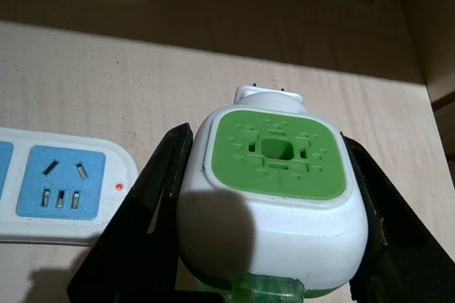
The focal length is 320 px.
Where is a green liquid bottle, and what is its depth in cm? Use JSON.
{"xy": [257, 299], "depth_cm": 7.2}
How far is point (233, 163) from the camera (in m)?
0.084
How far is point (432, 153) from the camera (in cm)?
27.4
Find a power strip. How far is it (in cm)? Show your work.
Pixel: (11, 186)
Endpoints: (22, 242), (25, 130)
Size in pixels = √((25 − 22)² + (242 − 130)²) = 112 px
Real size ≈ 5.5 cm
Distance = focal length × real size ÷ size in pixels = 320 × 5.5 ÷ 112 = 15.7 cm
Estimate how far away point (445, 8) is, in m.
0.284
